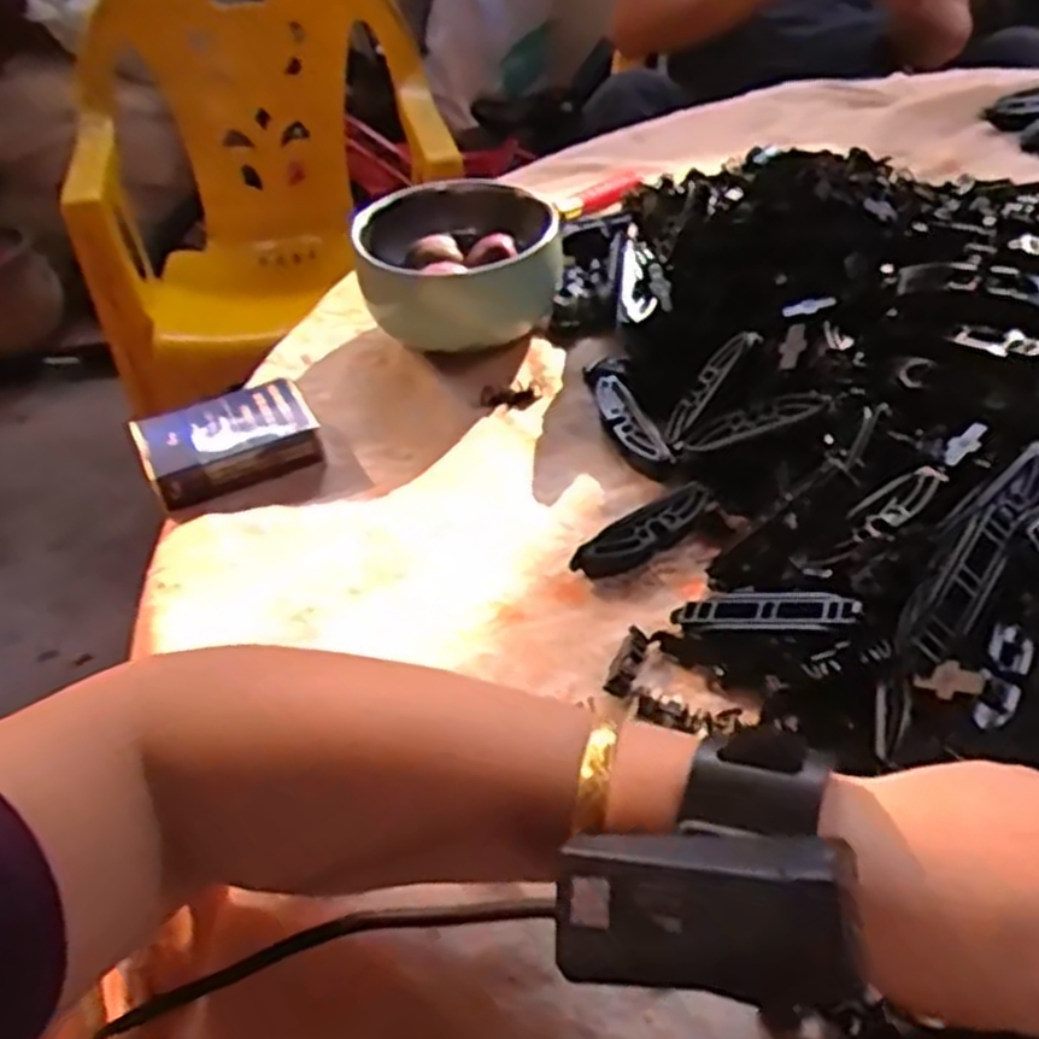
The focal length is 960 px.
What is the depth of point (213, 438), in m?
0.501
